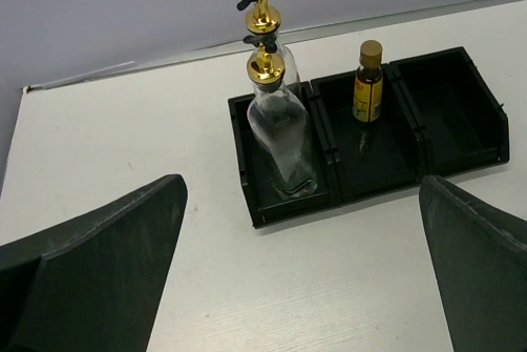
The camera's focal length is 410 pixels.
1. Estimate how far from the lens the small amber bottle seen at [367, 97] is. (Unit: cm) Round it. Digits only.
58
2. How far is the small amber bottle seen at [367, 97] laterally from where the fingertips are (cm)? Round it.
7 right
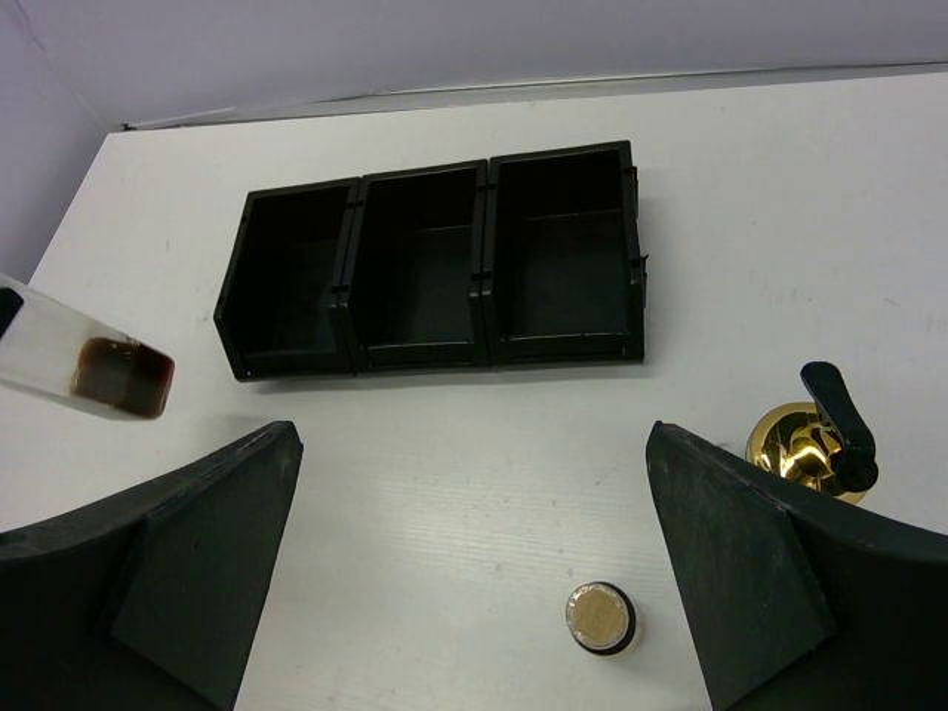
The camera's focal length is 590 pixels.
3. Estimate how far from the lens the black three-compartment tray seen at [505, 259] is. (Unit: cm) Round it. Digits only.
51
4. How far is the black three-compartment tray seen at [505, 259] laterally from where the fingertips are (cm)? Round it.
3 right
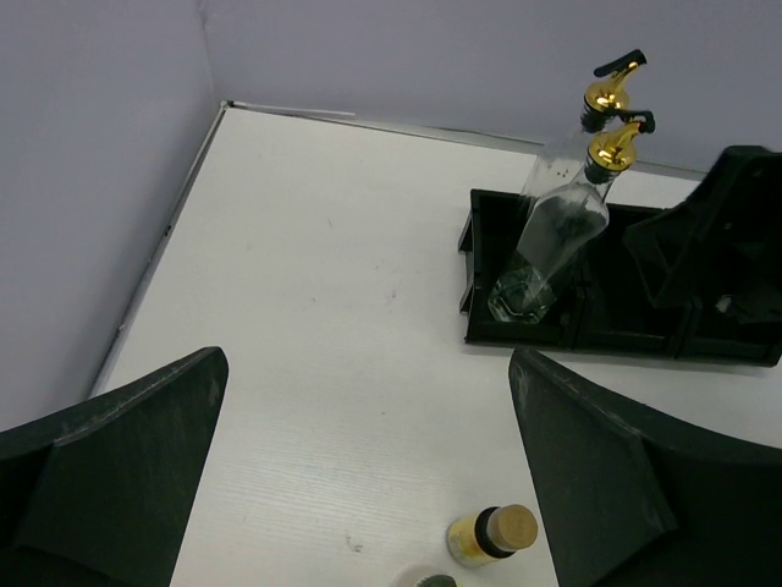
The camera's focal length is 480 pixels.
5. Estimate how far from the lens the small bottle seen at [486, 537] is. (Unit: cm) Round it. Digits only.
34
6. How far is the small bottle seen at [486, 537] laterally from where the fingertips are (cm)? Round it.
8 right
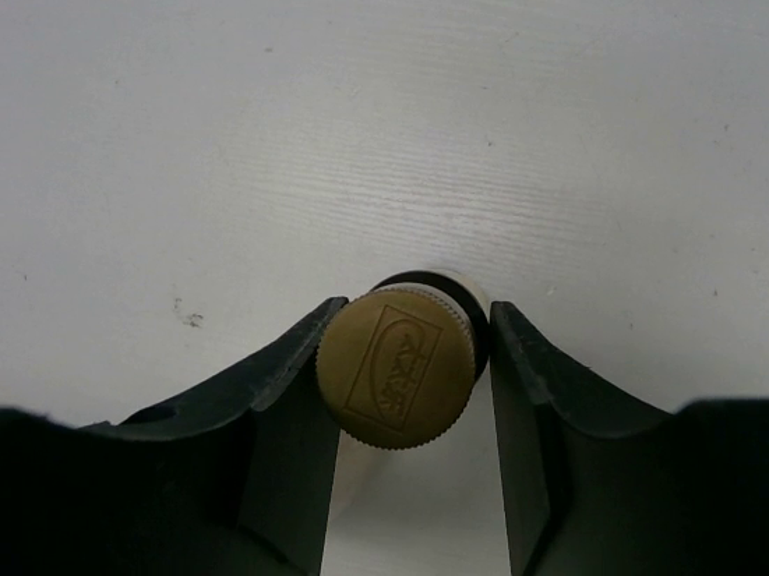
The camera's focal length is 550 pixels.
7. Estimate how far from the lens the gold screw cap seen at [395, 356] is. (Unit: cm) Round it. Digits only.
10
